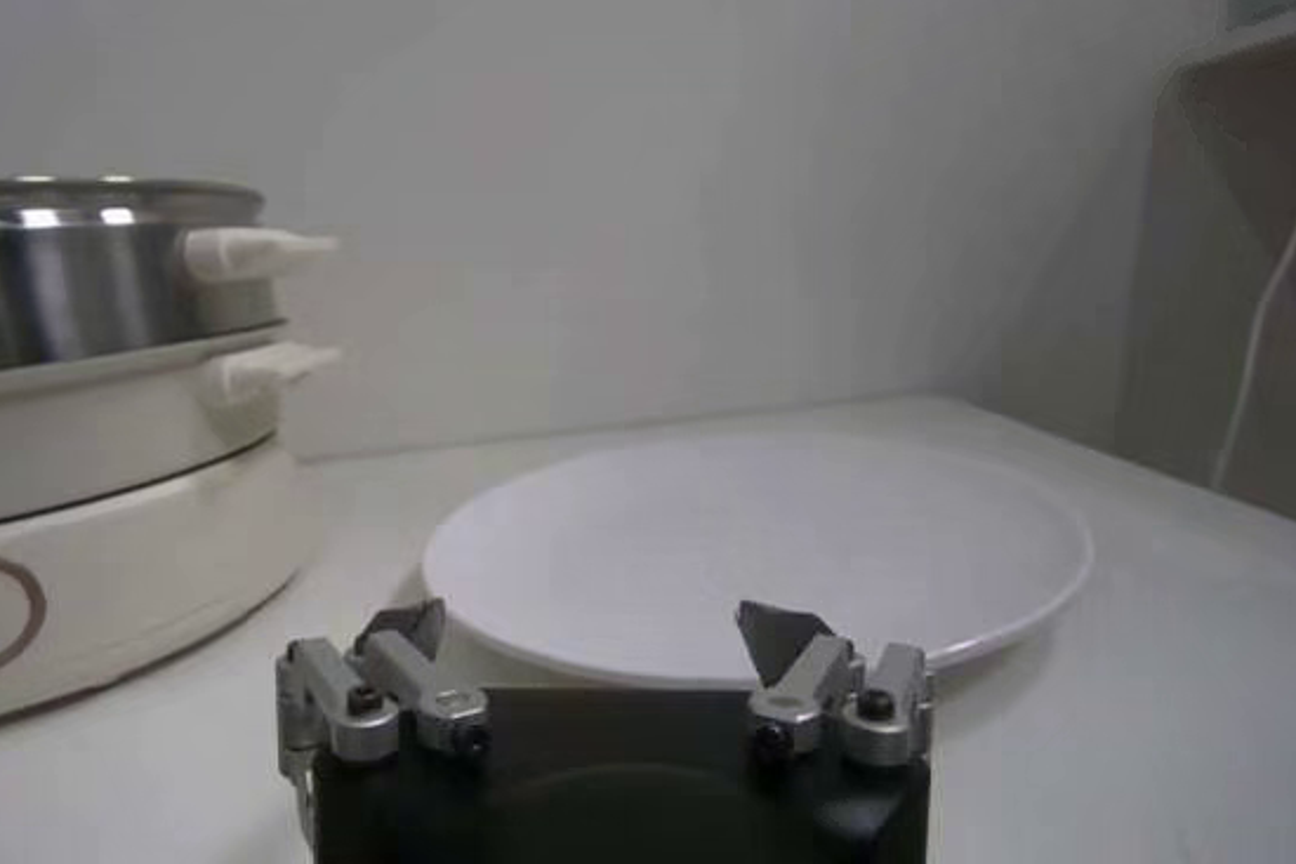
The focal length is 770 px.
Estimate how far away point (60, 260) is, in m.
0.308
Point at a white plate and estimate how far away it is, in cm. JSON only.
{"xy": [764, 545], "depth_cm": 42.6}
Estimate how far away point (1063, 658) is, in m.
0.295
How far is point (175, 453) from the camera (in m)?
0.352
